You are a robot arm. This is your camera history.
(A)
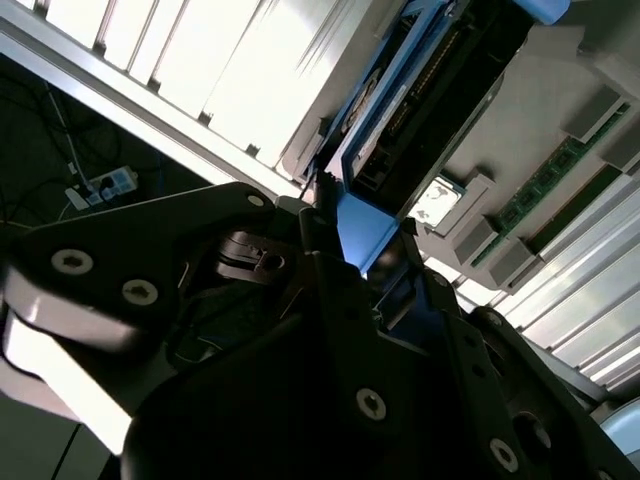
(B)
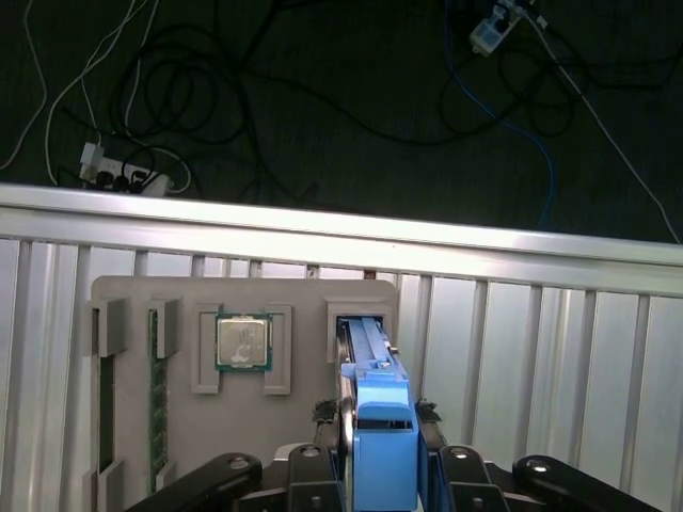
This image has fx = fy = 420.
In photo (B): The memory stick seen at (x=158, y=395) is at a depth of 0.27 meters.
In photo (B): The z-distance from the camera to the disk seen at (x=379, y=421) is 0.13 meters.
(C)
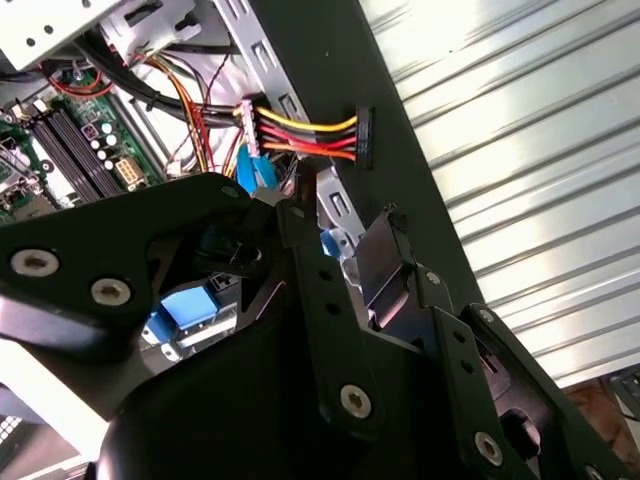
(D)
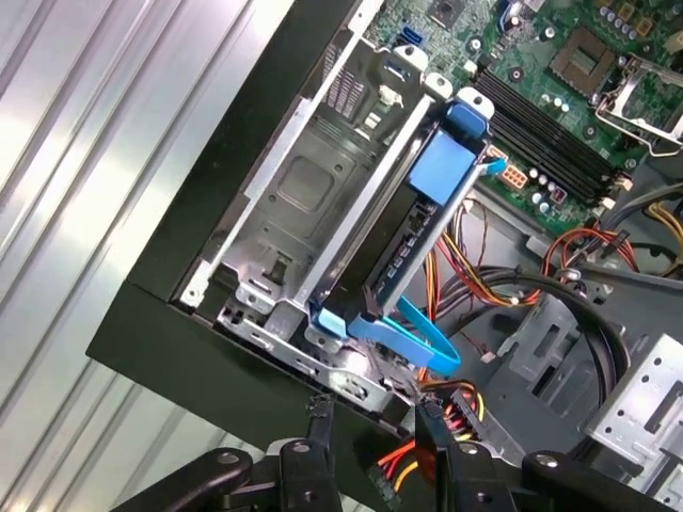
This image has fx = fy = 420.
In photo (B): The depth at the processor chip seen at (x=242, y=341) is 0.27 meters.
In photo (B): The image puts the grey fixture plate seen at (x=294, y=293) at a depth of 0.29 meters.
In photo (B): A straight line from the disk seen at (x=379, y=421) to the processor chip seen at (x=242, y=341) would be 0.16 meters long.
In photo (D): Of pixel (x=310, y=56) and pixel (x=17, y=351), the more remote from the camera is pixel (x=17, y=351).
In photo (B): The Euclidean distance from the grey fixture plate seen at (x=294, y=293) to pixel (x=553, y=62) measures 1.17 meters.
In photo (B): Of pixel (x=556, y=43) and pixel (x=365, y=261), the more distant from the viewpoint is pixel (x=556, y=43).
